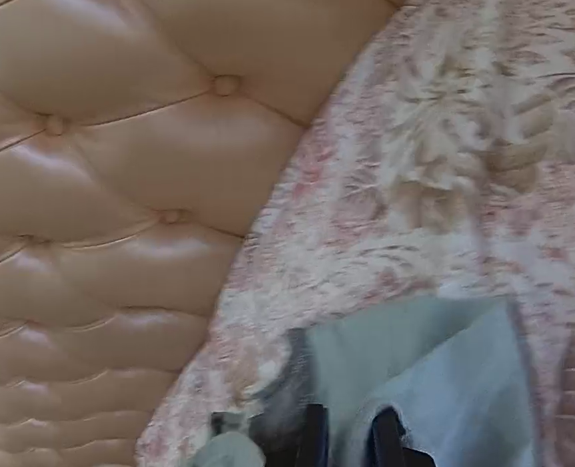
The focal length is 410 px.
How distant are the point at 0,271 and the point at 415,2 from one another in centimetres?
47.3

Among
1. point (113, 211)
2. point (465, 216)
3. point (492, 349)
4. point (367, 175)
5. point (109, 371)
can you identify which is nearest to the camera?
point (492, 349)

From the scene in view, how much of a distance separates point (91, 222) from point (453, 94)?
0.328 meters

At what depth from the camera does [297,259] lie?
0.294m

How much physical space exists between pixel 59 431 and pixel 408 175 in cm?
74.4

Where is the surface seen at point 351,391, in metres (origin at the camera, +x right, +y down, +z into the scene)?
(0.030, 0.076, 0.186)

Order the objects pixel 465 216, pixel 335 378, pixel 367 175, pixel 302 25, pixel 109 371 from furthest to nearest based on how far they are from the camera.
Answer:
pixel 109 371 → pixel 302 25 → pixel 367 175 → pixel 335 378 → pixel 465 216

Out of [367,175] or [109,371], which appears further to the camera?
[109,371]

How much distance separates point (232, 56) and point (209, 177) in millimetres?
115

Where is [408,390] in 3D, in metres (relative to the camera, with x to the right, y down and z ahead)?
(0.047, 0.060, 0.146)

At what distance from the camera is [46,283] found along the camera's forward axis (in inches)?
15.75

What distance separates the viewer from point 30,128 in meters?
0.298

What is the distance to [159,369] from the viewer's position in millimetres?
551

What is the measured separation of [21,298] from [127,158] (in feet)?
0.743

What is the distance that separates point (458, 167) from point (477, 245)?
43 millimetres

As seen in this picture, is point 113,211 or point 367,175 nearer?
point 367,175

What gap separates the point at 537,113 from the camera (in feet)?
0.494

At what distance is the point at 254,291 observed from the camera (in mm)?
355

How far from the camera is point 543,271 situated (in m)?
0.130

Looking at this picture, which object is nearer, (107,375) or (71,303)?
(71,303)

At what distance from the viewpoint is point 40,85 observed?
0.276 m

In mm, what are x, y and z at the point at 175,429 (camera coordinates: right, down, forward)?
(-155, 249, 484)

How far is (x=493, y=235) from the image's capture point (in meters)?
0.154
